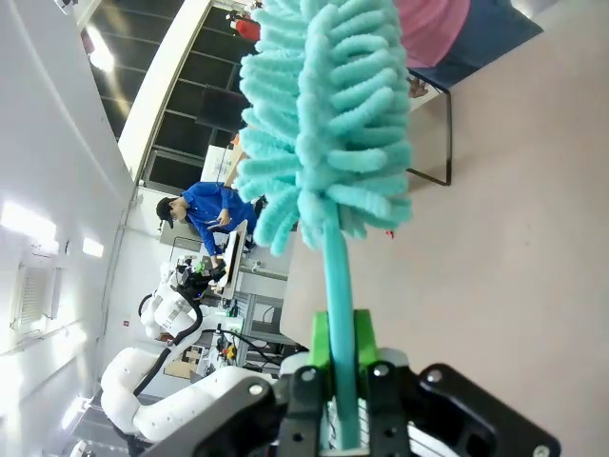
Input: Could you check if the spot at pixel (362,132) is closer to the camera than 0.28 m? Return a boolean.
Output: True
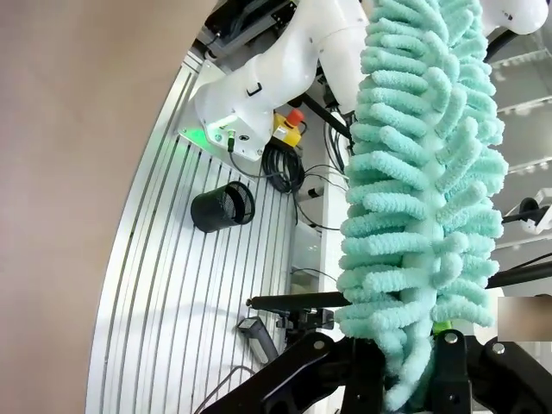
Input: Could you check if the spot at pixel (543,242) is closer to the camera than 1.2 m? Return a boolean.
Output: False
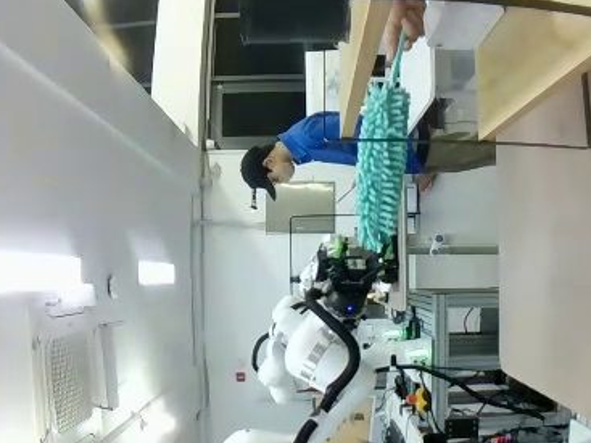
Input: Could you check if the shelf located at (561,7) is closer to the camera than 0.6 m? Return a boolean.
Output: True
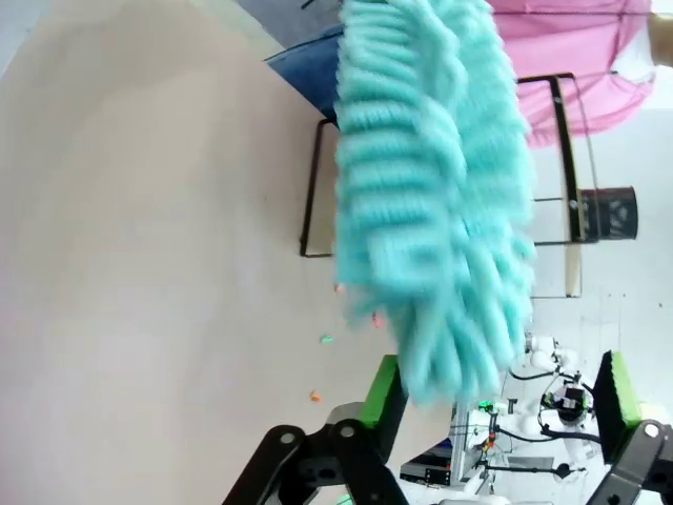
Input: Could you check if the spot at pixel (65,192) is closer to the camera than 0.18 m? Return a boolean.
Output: False
